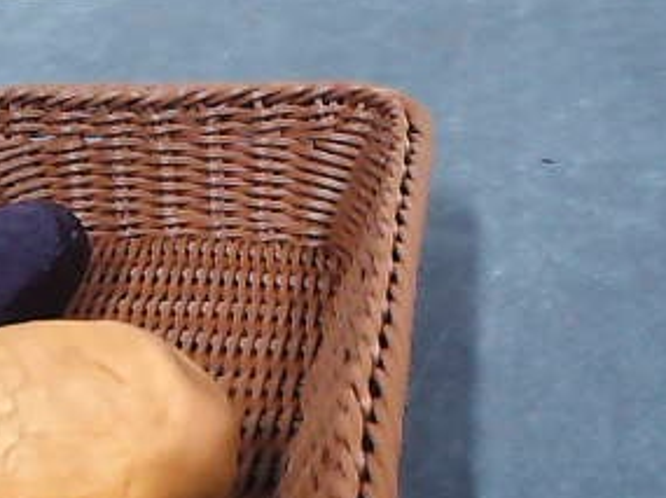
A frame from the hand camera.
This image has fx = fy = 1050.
Question: the camera and the spot at pixel (421, 384) less than 20 centimetres apart? Return JSON.
Answer: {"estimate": false}

Question: Give me the direct distance from the spot at pixel (265, 12) to the spot at pixel (473, 59). In cm, please. Return JSON.
Answer: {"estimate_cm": 15.5}

Question: The spot at pixel (265, 12) and the spot at pixel (45, 358): which one is nearer to the camera? Return JSON.
Answer: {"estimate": "spot at pixel (45, 358)"}

Question: How long would a straight line from the spot at pixel (45, 358) to the spot at pixel (547, 87) be (cm)? Return JSON.
Answer: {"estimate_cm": 37.9}

Question: For this image, determine the depth of the spot at pixel (547, 87). In cm, please. Return JSON.
Answer: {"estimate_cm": 55.9}

